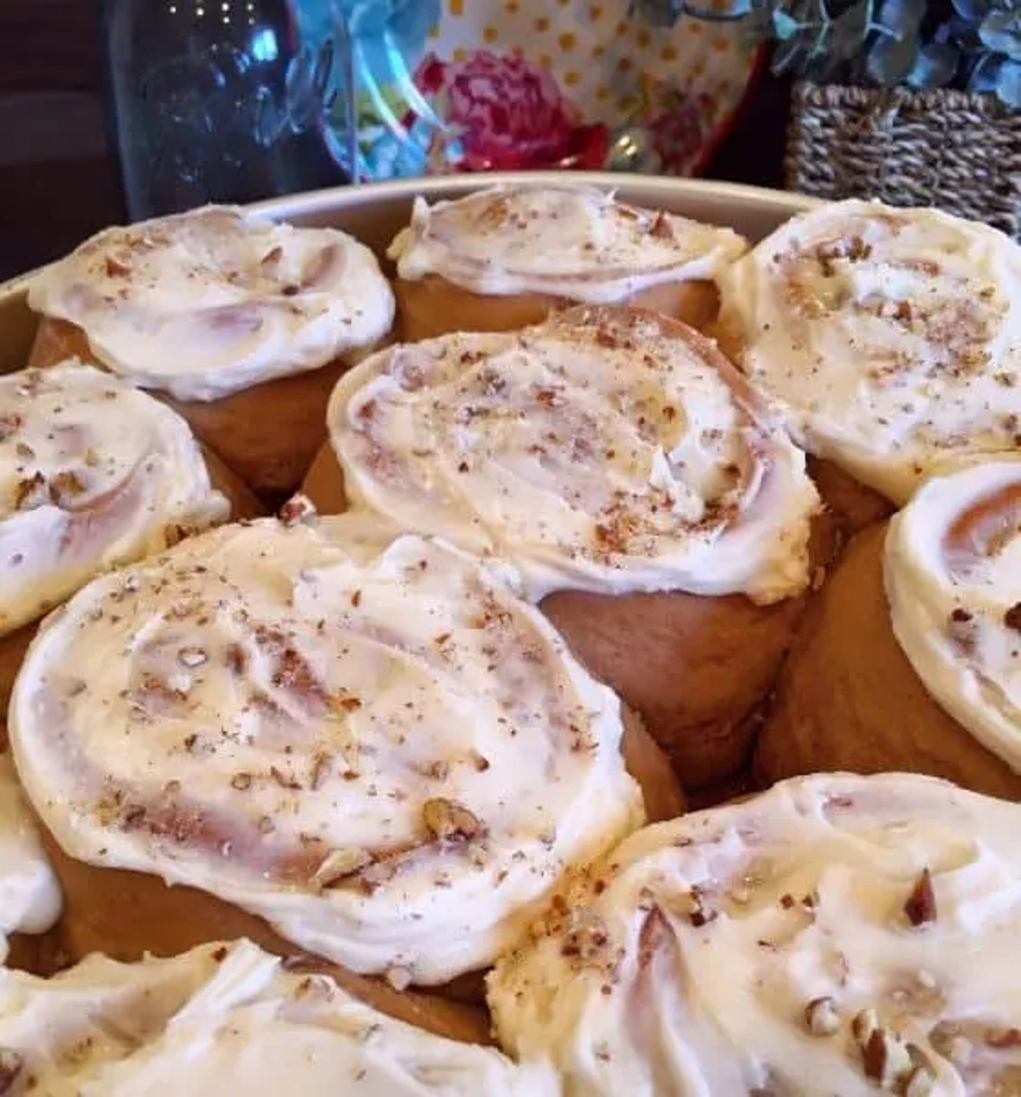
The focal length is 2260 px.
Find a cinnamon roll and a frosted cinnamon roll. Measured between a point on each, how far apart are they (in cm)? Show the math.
Cinnamon roll: pixel (602, 501), depth ≈ 40.6 cm
Frosted cinnamon roll: pixel (317, 752), depth ≈ 36.2 cm
Offset across the image ≈ 6.3 cm
Depth offset = 40.6 - 36.2 = 4.4 cm
Distance = √(offset across the image² + depth offset²) = √(6.3² + 4.4²) = 7.7 cm
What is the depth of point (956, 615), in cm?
37.7
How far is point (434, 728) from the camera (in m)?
0.366
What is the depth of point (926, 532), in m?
0.392
